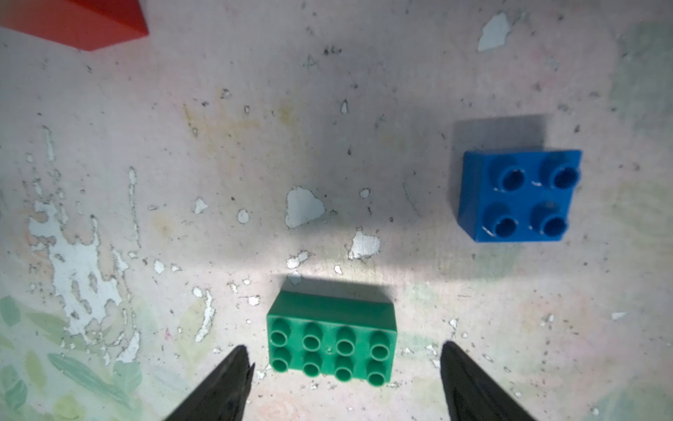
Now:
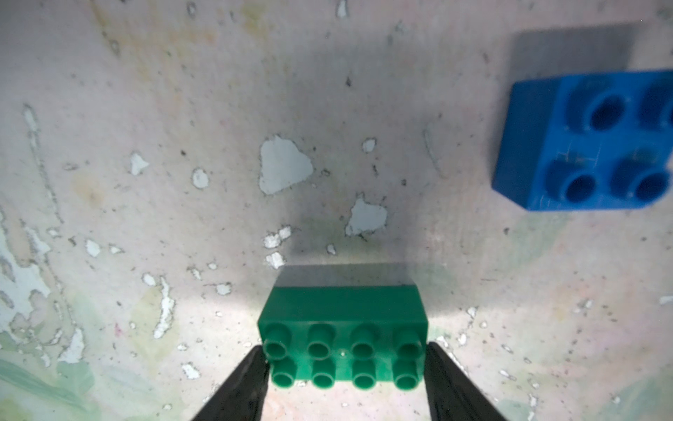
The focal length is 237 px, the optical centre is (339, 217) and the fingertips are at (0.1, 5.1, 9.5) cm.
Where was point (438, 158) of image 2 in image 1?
[415, 202]
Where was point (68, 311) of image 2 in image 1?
[132, 317]
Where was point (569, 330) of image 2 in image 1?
[538, 341]
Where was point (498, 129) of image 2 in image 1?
[457, 182]
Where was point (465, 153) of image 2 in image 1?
[435, 199]
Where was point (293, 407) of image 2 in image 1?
[306, 409]
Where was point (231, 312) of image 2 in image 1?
[258, 320]
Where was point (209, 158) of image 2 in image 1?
[251, 202]
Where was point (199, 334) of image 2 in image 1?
[231, 338]
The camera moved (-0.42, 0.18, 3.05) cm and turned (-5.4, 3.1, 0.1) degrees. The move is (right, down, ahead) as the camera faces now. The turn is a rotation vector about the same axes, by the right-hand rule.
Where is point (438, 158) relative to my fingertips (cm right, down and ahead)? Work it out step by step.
In image 1: (415, 202)
Lens distortion: small
Without the rotation = (415, 202) rotated by (5.4, -3.1, -0.1) degrees = (402, 180)
Disparity in x = 402 − 438 = -36 px
Pixels from centre = 402 − 339 = 63 px
Depth = (focal length × move right − pixels from centre × move ahead) / disparity = (237 × (-0.42) − 63 × 3.05) / (-36) = (-99.54 − 192.15) / (-36) = -291.69 / (-36) = 8.1 cm
Right of the camera = (x − centre x) × depth / focal length = (438 − 339) × 8.1 / 237 = 3.4 cm
Down from the camera = (y − centre y) × depth / focal length = (158 − 217) × 8.1 / 237 = -2.0 cm
From the fingertips = (right, down, depth) − fingertips = (3.4, -2.0, 8.1) − (0.1, 5.1, 9.5) = (3.3, -7.1, -1.4) cm
Between the fingers? no
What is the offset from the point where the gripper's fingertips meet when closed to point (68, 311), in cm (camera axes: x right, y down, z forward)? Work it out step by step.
In image 1: (132, 317)
Lens distortion: small
Without the rotation = (132, 317) rotated by (5.4, -3.1, -0.1) degrees = (116, 296)
Disparity in x = 116 − 68 = 48 px
Pixels from centre = 116 − 339 = -223 px
Depth = (focal length × move right − pixels from centre × move ahead) / disparity = (237 × (-0.42) − (-223) × 3.05) / 48 = (-99.54 − (-680.15)) / 48 = 580.61 / 48 = 12.1 cm
Right of the camera ≈ -13.9 cm
Down from the camera ≈ 4.5 cm
From the fingertips = (right, down, depth) − fingertips = (-13.9, 4.5, 12.1) − (0.1, 5.1, 9.5) = (-14.0, -0.6, 2.6) cm
Between the fingers? no
